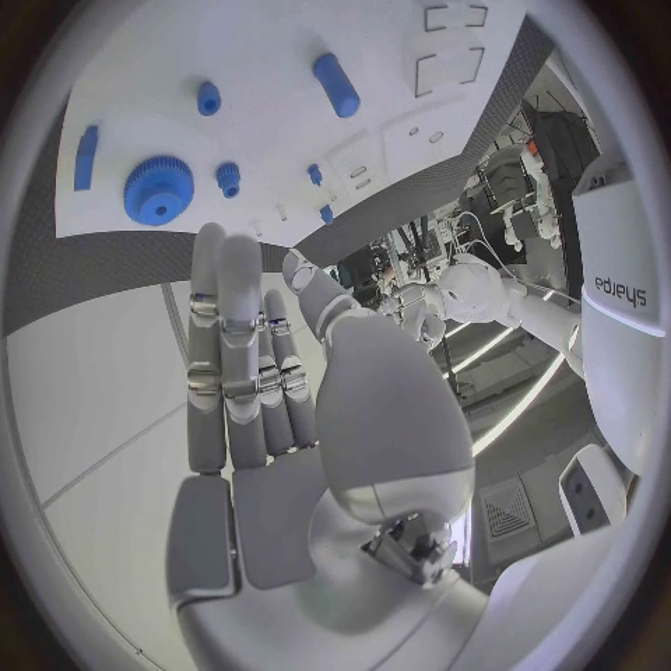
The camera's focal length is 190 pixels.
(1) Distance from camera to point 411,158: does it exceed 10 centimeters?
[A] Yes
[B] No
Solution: [A] Yes
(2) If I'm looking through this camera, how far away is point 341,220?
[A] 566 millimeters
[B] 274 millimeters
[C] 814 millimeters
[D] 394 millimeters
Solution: [D] 394 millimeters
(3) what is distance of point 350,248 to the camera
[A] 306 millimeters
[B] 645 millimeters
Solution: [B] 645 millimeters
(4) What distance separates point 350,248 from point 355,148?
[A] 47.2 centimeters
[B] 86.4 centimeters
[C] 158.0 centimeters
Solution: [A] 47.2 centimeters
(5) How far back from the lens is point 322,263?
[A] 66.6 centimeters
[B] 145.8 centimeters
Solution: [A] 66.6 centimeters
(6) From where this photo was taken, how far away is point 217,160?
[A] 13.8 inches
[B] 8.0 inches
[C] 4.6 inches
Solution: [C] 4.6 inches
